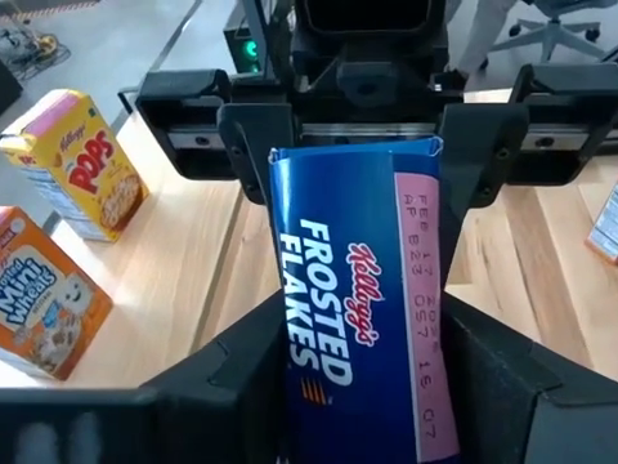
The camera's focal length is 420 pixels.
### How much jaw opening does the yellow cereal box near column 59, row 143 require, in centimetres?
8.1 cm

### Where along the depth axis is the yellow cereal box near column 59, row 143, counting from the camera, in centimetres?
34.2 cm

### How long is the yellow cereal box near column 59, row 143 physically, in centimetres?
12.7 cm

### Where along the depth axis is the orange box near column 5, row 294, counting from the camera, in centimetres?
26.9 cm

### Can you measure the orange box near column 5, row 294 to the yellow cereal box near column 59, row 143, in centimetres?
13.6 cm

